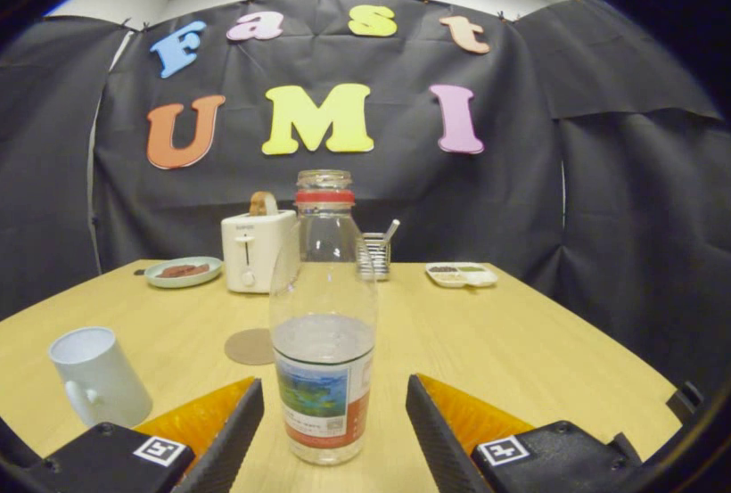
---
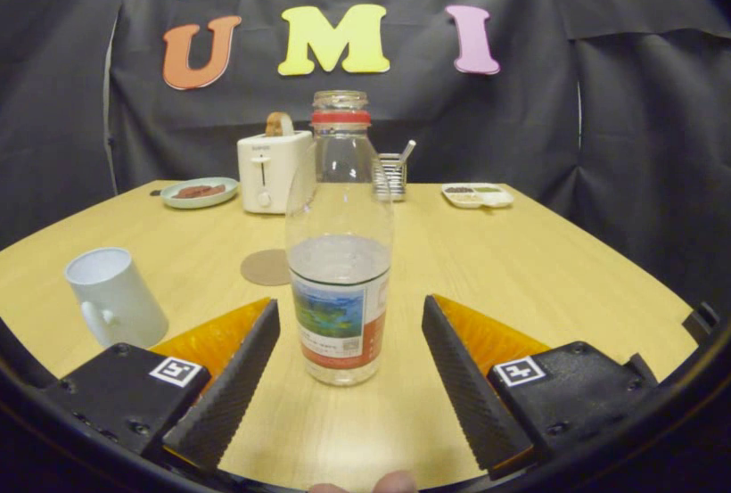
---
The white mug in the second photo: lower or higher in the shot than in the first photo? higher
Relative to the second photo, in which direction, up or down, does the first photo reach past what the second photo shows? up
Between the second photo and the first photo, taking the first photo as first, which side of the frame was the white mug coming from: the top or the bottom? the bottom
